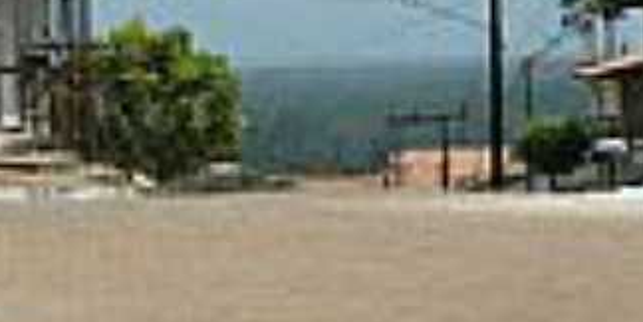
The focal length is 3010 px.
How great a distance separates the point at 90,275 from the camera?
68.0 feet

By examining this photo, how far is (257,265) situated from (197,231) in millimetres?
5674

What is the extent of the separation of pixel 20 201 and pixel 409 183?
37.8 m

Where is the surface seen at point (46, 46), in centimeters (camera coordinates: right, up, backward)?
(-535, 222, -5864)

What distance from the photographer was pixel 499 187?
6361cm

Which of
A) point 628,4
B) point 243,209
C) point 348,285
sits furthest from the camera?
point 628,4

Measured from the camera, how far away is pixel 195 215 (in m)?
31.5

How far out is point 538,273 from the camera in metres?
20.8

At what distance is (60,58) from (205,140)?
443 inches

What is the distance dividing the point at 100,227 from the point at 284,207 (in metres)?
6.84

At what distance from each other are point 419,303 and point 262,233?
885 centimetres

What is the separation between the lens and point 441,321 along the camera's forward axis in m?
16.8

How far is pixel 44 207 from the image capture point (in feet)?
111

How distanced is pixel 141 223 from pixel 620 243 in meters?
6.08

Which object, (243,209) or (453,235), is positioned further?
(243,209)

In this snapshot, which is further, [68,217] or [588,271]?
[68,217]

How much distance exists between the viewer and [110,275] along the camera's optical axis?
20725 mm

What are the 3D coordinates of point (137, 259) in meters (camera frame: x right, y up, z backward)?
(-1.38, -0.74, -22.68)

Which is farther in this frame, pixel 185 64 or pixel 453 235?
pixel 185 64

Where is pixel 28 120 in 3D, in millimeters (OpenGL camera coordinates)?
(-5440, 756, -56014)

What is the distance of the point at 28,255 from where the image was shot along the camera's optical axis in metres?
23.1

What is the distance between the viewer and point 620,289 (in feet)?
63.1

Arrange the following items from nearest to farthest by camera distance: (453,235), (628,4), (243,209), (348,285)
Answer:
1. (348,285)
2. (453,235)
3. (243,209)
4. (628,4)
